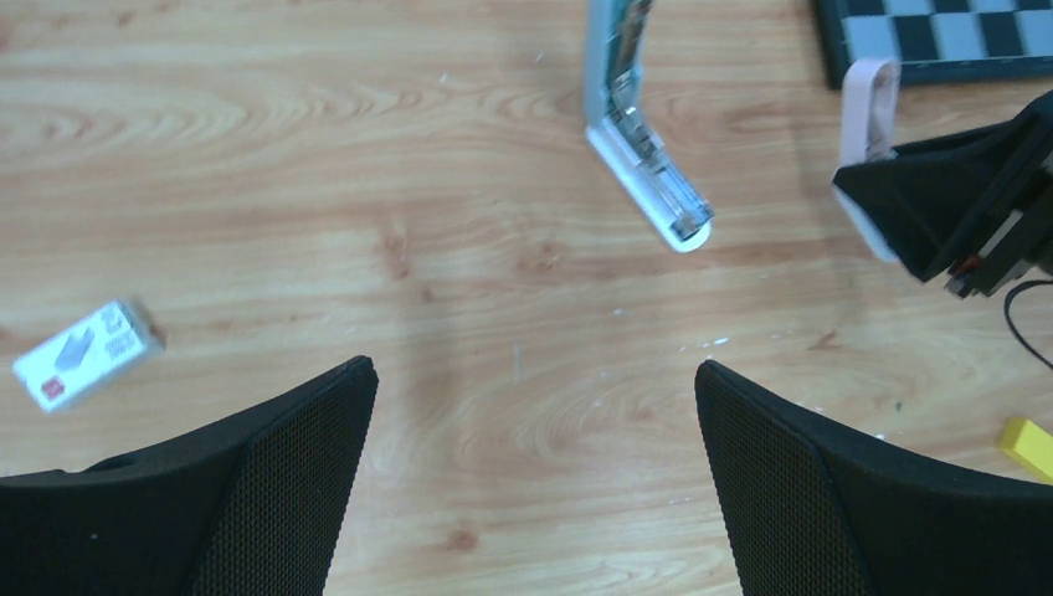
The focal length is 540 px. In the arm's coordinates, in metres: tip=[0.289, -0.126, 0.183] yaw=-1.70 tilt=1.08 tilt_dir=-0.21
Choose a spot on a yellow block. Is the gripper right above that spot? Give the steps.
Yellow block: at (1025, 441)
Where the gripper would land: (491, 392)
Gap right in the picture ≈ 0.354 m
Gap up in the picture ≈ -0.024 m
Picture right, in the arm's axes = (cos(yaw), sin(yaw)) = (cos(-1.70), sin(-1.70)) = (-0.129, -0.992)
Picture up, in the arm's axes = (-sin(yaw), cos(yaw)) = (0.992, -0.129)
Move = gap right * picture right + gap up * picture up = 0.354 * (-0.129, -0.992) + (-0.024) * (0.992, -0.129) = (-0.069, -0.348) m
New position = tip + move = (0.289, -0.126) + (-0.069, -0.348) = (0.220, -0.474) m
Distance to move = sqrt((-0.069)^2 + (-0.348)^2) = 0.355 m
Lined up (within 0.02 m)? 0.355 >= 0.02, so no
